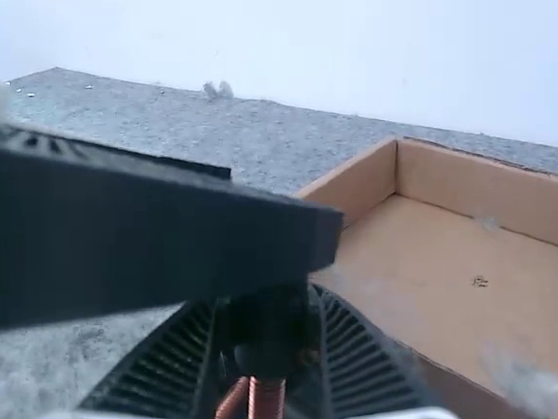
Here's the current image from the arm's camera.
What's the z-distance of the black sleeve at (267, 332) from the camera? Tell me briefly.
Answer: Its depth is about 0.113 m.
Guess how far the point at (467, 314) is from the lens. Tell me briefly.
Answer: Around 0.205 m.
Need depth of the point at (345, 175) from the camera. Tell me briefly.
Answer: Approximately 0.252 m.
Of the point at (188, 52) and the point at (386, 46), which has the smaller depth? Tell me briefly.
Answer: The point at (386, 46) is closer to the camera.
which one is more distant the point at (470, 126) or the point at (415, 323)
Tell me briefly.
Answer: My answer is the point at (470, 126).
